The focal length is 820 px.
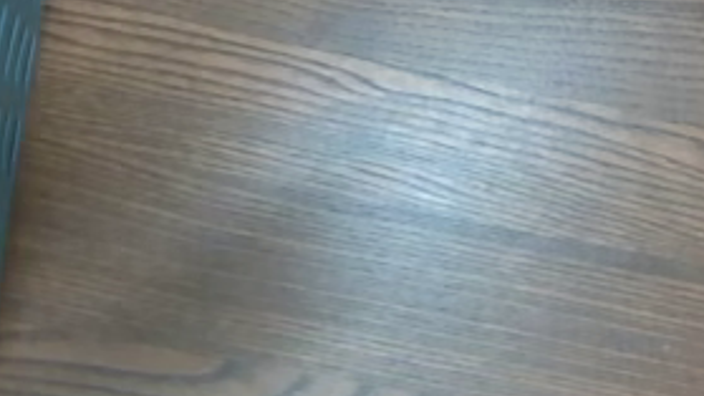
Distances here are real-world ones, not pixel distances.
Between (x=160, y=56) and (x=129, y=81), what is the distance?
0.020 meters

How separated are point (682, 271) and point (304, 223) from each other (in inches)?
8.03

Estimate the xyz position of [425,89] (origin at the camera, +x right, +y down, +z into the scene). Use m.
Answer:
(0.038, -0.057, 0.424)

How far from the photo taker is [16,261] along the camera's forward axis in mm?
408

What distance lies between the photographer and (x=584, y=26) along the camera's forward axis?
16.97 inches

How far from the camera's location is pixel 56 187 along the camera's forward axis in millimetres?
409

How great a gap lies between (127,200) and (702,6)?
323mm

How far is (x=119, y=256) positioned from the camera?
1.355 ft

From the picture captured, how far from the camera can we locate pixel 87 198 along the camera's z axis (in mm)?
411

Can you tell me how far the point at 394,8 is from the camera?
0.422 meters

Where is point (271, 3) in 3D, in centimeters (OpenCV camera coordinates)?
(-4.1, -10.0, 41.6)

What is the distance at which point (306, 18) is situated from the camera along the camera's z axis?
418 millimetres

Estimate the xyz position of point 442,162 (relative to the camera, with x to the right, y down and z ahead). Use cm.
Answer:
(4.7, -1.9, 42.6)

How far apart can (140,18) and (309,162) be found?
0.112 meters

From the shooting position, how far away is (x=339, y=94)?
0.420m

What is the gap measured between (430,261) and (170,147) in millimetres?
144

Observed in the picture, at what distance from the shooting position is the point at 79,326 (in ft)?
1.352

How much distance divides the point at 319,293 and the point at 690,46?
0.240 meters
